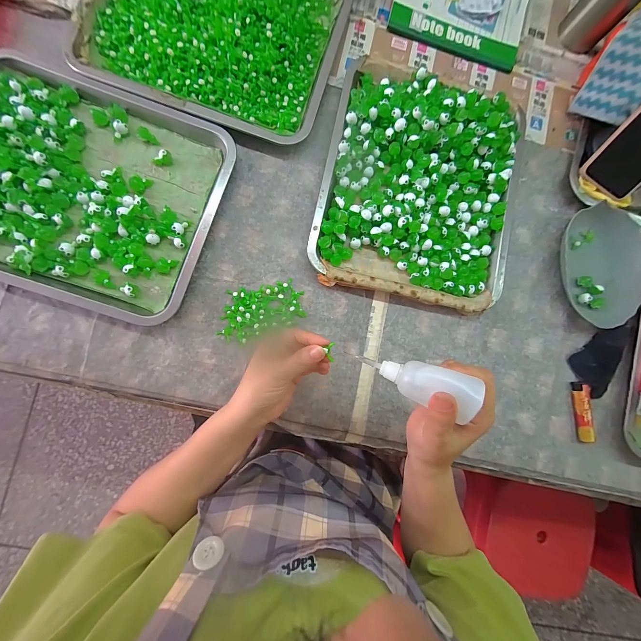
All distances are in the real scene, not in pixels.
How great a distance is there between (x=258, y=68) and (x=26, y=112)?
0.28 metres

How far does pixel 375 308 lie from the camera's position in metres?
0.38

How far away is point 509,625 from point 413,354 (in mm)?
256

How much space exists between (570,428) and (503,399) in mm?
101

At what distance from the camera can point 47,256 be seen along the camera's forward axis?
0.33 meters

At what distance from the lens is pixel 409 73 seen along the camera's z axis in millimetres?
383

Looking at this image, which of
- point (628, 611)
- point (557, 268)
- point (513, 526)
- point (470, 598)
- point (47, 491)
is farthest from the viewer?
point (628, 611)

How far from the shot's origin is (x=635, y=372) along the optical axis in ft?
1.26

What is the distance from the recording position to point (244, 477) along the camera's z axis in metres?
0.39

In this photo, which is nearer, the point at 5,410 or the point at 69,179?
the point at 69,179

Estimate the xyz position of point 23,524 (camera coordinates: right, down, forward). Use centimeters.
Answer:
(-99.4, 68.1, 94.0)

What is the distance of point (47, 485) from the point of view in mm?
958

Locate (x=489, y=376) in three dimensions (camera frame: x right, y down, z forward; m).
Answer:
(0.134, 0.044, 0.226)

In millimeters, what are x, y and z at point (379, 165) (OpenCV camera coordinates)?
(79, -207, 378)

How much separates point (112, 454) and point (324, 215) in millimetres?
1148

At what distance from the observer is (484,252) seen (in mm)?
381

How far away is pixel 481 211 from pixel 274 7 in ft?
1.20

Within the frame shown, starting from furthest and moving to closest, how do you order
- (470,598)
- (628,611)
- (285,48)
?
1. (628,611)
2. (285,48)
3. (470,598)

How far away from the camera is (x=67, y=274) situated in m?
0.33

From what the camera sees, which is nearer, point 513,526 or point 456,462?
point 456,462

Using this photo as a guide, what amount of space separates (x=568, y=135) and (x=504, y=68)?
0.14 m

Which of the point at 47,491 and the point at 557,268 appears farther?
the point at 47,491

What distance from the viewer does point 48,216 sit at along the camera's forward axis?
33.1cm
